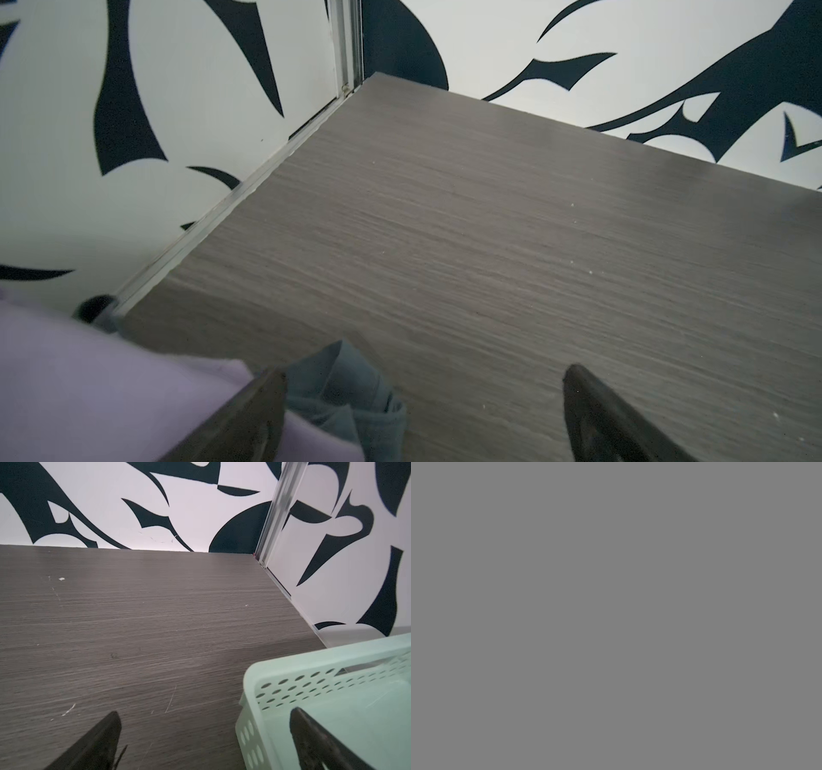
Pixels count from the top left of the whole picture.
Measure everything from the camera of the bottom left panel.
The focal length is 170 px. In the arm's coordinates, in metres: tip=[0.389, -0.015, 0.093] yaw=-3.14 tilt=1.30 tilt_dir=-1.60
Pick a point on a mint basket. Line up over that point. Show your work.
Mint basket: at (345, 665)
Where the gripper would land: (196, 754)
Offset right in the image ≈ 0.125 m
Offset up in the image ≈ 0.049 m
Image right, in the arm's axes = (cos(yaw), sin(yaw)) = (cos(-3.14), sin(-3.14)) = (-1.000, -0.002)
Image up, in the arm's axes = (-sin(yaw), cos(yaw)) = (0.002, -1.000)
Move = offset right × image right + offset up × image up = 0.125 × (-1.000, -0.002) + 0.049 × (0.002, -1.000) = (-0.125, -0.049) m
Target = tip + move = (0.389, -0.015) + (-0.125, -0.049) = (0.264, -0.064) m
Distance to move = √((-0.125)² + (-0.049)²) = 0.134 m
Lined up before the move (within 0.02 m)? 0.134 ≥ 0.02, so no
